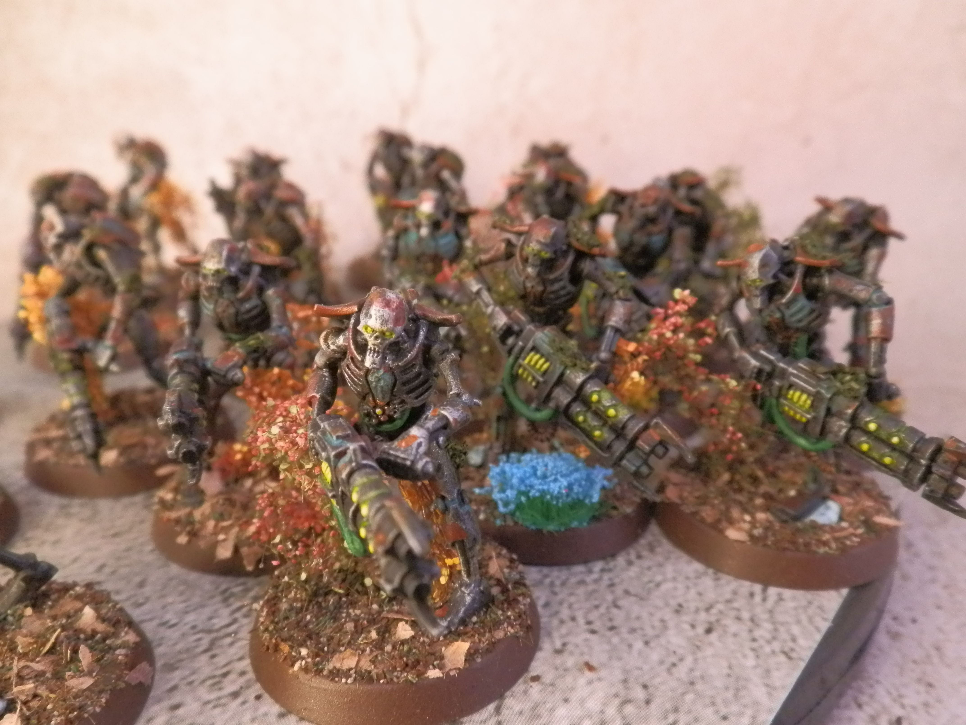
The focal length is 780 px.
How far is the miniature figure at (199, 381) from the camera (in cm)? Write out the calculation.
Opposite edges: (238, 240), (197, 482)
Actual size ≈ 3.0 cm
Size in the image = sqrt((238 - 197)^2 + (482 - 240)^2) = 245 px
Distance from the camera = focal length * actual size / size in the image = 780 * 3.0 / 245 = 9.6 cm
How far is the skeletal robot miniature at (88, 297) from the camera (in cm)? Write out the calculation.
Opposite edges: (42, 176), (97, 458)
Actual size ≈ 4.3 cm
Size in the image = sqrt((97 - 42)^2 + (458 - 176)^2) = 287 px
Distance from the camera = focal length * actual size / size in the image = 780 * 4.3 / 287 = 11.7 cm
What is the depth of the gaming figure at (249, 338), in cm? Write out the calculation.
Opposite edges: (231, 239), (193, 482)
Actual size ≈ 3.0 cm
Size in the image = sqrt((231 - 193)^2 + (482 - 239)^2) = 246 px
Distance from the camera = focal length * actual size / size in the image = 780 * 3.0 / 246 = 9.5 cm
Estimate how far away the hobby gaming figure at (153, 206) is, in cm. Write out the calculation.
Opposite edges: (123, 137), (186, 250)
Actual size ≈ 3.3 cm
Size in the image = sqrt((186 - 123)^2 + (250 - 137)^2) = 129 px
Distance from the camera = focal length * actual size / size in the image = 780 * 3.3 / 129 = 20.0 cm
